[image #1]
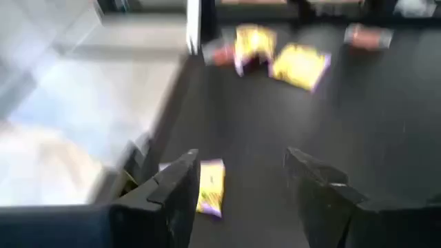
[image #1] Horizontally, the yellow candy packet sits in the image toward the right.
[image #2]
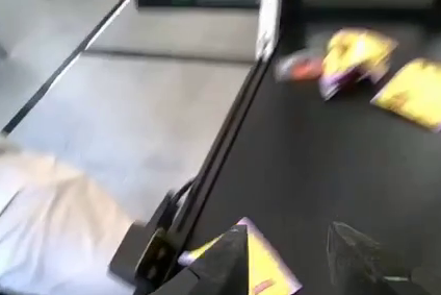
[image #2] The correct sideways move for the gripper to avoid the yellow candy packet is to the left.
